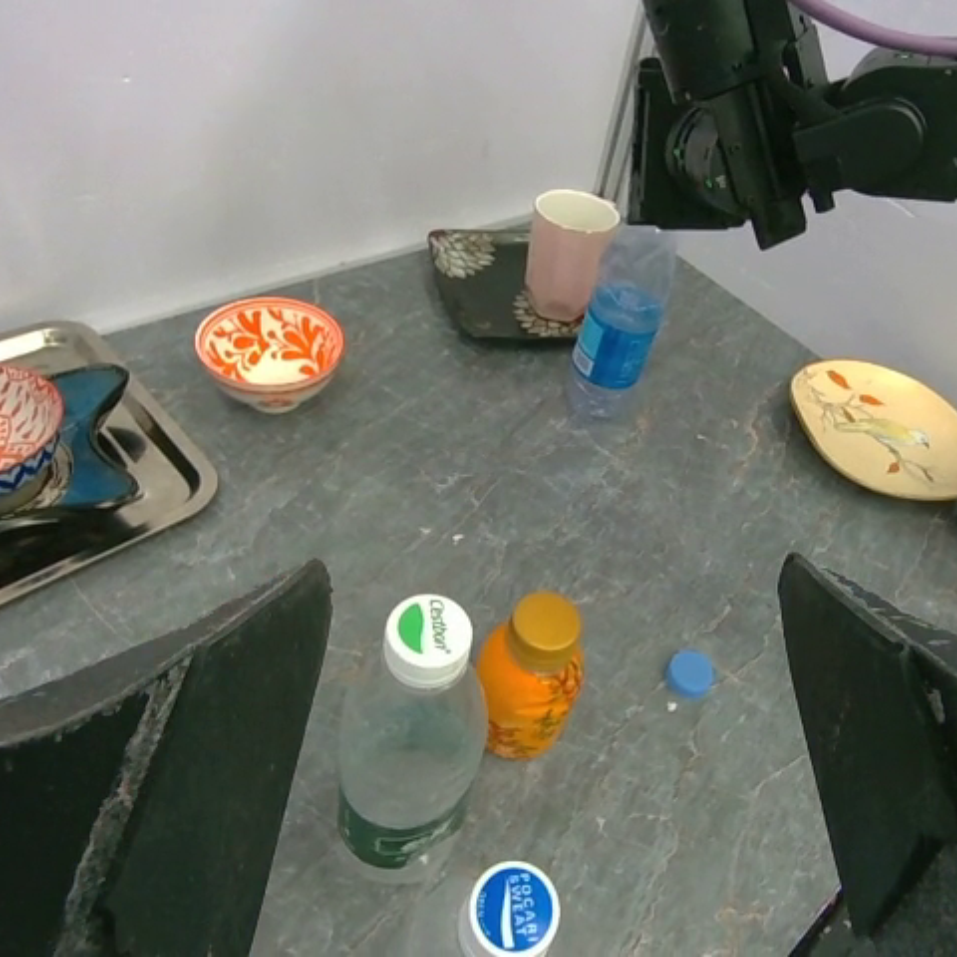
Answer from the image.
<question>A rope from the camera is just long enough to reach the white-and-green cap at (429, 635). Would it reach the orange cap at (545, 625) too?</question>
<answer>no</answer>
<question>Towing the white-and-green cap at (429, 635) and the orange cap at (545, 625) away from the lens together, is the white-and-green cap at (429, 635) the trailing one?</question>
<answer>yes</answer>
